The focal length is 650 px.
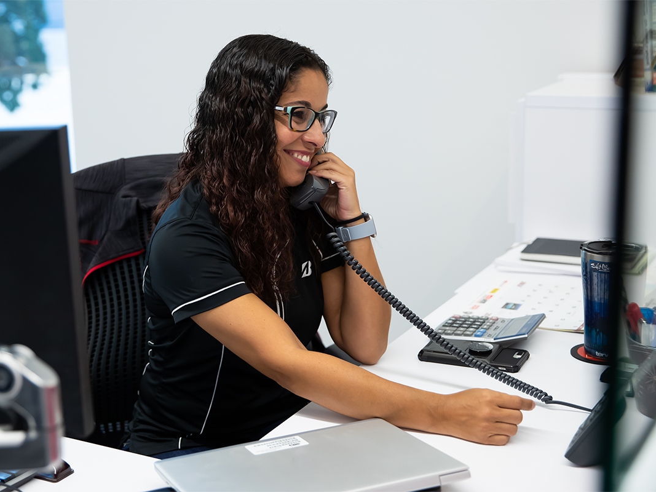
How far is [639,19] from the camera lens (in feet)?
1.06

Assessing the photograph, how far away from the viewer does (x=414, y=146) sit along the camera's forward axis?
2.44 m

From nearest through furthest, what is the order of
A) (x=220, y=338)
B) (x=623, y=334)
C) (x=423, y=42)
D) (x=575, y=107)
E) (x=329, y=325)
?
(x=623, y=334) < (x=220, y=338) < (x=329, y=325) < (x=575, y=107) < (x=423, y=42)

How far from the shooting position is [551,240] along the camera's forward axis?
1.98 metres

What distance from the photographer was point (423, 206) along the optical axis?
2.48m

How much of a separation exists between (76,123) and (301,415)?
2.18 m

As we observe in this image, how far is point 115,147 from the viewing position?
9.10ft

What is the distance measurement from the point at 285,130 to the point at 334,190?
248mm

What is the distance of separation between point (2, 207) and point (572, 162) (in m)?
1.82

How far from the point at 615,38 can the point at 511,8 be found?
2086 mm

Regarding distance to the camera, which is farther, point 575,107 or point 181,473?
point 575,107

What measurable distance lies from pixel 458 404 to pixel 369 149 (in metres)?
1.64

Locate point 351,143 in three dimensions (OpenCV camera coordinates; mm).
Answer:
(92, -395, 2513)

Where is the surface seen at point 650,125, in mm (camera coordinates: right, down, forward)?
(177, -66, 361)

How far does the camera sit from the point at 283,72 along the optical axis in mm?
1245

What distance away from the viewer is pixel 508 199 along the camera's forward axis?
7.34 ft

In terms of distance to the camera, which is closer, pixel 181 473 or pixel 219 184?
pixel 181 473

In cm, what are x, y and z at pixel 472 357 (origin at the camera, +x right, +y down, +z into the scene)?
(26, 20, 118)

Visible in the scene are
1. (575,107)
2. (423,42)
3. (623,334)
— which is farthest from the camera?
(423,42)

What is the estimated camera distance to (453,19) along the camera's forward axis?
229 centimetres

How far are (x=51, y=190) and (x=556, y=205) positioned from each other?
182 centimetres

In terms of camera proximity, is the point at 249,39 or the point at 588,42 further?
the point at 588,42

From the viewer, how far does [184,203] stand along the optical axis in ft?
4.06
